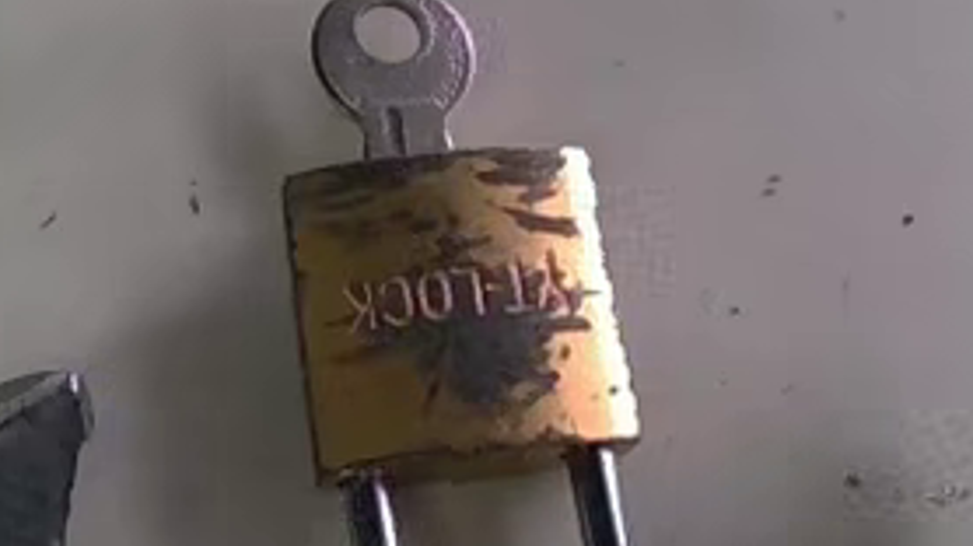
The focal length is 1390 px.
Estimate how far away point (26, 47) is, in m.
0.115
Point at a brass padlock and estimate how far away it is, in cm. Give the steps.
Position in the image: (456, 299)
Endpoints: (307, 369), (616, 329)
Apparent span = sqrt((616 - 307)^2 + (369 - 329)^2) = 312 px
True span: about 2.3 cm
Depth = focal length * true span / apparent span = 1390 * 2.3 / 312 = 10.2 cm
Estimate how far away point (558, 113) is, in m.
0.118
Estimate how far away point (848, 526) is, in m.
0.111
